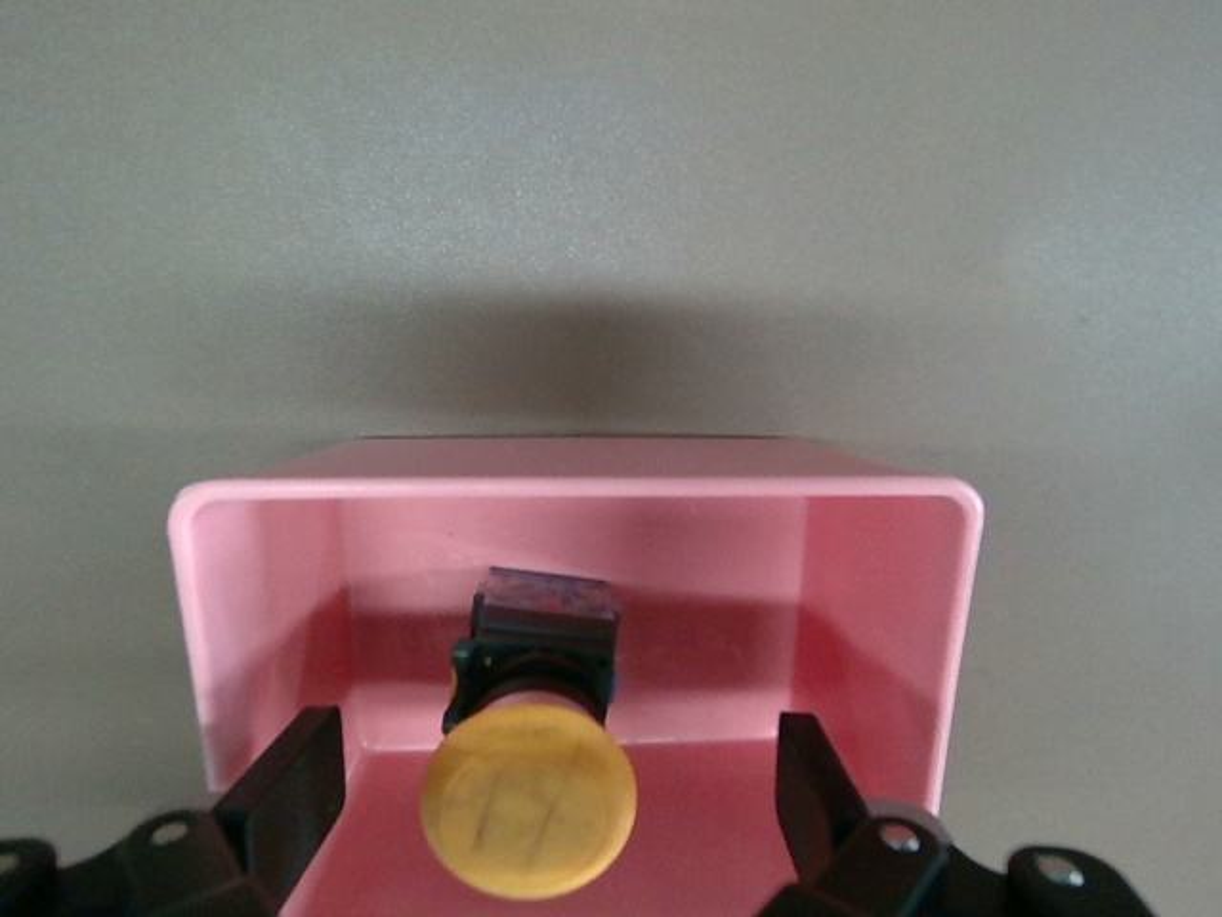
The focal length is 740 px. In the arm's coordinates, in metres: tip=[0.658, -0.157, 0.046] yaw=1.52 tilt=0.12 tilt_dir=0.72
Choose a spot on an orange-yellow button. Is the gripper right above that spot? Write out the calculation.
Orange-yellow button: pixel (527, 807)
Spot straight below the gripper: (567, 730)
Offset right in the picture ~ -0.008 m
Offset up in the picture ~ 0.007 m (measured in the arm's xy plane; from this camera angle, the point appears below the landing spot)
Picture right, in the arm's axes = (cos(yaw), sin(yaw)) = (cos(1.52), sin(1.52)) = (0.051, 0.999)
Picture up, in the arm's axes = (-sin(yaw), cos(yaw)) = (-0.999, 0.051)
Move = offset right * picture right + offset up * picture up = -0.008 * (0.051, 0.999) + 0.007 * (-0.999, 0.051) = (-0.007, -0.008) m
Goal = tip + move = (0.658, -0.157) + (-0.007, -0.008) = (0.651, -0.165) m
Distance to move = sqrt((-0.007)**2 + (-0.008)**2) = 0.011 m
Lined up (within 0.02 m)? 0.011 < 0.02, so yes
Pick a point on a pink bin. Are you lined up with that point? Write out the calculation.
Pink bin: pixel (575, 490)
Spot straight below the gripper: (567, 730)
Offset right in the picture ~ 0.002 m
Offset up in the picture ~ 0.060 m
Picture right, in the arm's axes = (cos(yaw), sin(yaw)) = (cos(1.52), sin(1.52)) = (0.051, 0.999)
Picture up, in the arm's axes = (-sin(yaw), cos(yaw)) = (-0.999, 0.051)
Move = offset right * picture right + offset up * picture up = 0.002 * (0.051, 0.999) + 0.060 * (-0.999, 0.051) = (-0.060, 0.005) m
Goal = tip + move = (0.658, -0.157) + (-0.060, 0.005) = (0.598, -0.152) m
Distance to move = sqrt((-0.060)**2 + 0.005**2) = 0.060 m
Lined up (within 0.02 m)? 0.060 >= 0.02, so no
